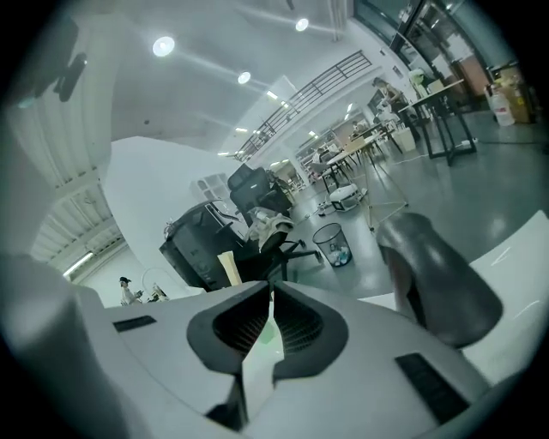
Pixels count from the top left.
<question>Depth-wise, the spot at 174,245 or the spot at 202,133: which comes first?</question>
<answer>The nearer one is the spot at 174,245.</answer>
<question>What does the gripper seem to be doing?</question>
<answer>Holding a thin, pale item</answer>
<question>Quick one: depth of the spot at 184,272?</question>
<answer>Its depth is about 1.47 m.</answer>
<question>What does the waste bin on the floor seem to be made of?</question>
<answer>It seems to be made of dark mesh, probably metal.</answer>
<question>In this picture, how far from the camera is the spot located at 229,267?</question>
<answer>0.25 m.</answer>
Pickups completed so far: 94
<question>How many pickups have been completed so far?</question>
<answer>94 pickups</answer>
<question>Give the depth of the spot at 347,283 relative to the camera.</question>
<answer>About 0.77 m from the camera.</answer>
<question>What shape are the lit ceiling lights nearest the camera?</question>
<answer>Round</answer>
